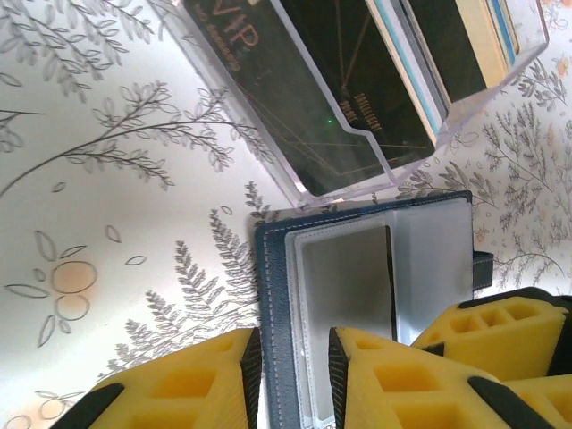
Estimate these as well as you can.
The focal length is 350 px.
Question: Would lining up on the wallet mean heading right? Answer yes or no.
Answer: yes

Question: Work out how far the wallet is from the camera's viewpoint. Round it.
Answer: Around 7 in.

